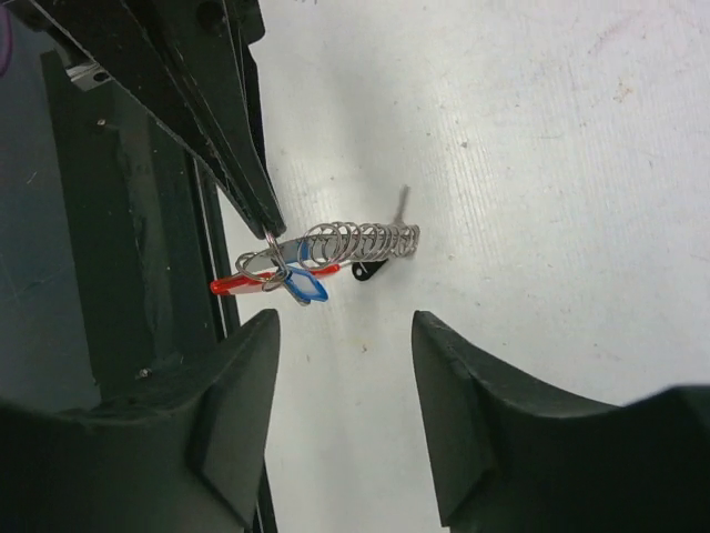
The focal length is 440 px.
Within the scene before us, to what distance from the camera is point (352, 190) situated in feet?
1.235

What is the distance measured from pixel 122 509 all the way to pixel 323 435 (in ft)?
1.130

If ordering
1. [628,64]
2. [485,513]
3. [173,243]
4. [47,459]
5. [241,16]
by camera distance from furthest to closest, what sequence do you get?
[173,243]
[628,64]
[241,16]
[485,513]
[47,459]

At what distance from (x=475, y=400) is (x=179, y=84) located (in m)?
0.121

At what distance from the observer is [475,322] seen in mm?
357

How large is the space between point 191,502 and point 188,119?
0.369ft

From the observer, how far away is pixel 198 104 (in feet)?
0.450

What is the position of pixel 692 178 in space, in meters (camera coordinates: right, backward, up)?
(0.261, -0.332, 0.067)

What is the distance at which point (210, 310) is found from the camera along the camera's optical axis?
15.67 inches

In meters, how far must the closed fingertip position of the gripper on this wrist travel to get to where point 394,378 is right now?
0.234

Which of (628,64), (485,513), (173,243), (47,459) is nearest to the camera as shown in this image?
(47,459)

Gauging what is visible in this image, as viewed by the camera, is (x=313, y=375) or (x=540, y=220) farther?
(x=313, y=375)

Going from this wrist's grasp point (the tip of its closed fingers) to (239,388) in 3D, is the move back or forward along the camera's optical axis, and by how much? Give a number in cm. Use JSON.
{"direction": "back", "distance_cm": 5.5}

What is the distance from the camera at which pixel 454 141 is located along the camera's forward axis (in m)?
0.363

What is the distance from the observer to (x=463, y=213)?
14.19 inches

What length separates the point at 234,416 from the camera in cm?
9.1

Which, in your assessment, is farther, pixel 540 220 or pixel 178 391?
pixel 540 220

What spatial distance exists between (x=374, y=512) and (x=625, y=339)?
24.9 cm

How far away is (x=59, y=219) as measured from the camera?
0.424 meters

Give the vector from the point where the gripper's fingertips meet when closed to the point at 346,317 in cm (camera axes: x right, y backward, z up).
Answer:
(-0.2, -22.6, -2.6)

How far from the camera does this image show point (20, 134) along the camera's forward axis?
434 millimetres

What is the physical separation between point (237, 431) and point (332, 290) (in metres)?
0.285

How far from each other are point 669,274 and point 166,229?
0.426 metres

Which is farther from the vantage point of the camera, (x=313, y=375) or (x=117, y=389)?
(x=117, y=389)

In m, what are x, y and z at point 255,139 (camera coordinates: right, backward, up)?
(-0.039, -0.177, 0.051)

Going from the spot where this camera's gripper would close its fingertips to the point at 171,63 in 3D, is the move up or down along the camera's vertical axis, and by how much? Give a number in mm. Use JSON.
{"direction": "up", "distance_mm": 78}

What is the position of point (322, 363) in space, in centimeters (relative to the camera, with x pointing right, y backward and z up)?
(-2.6, -37.8, -8.5)
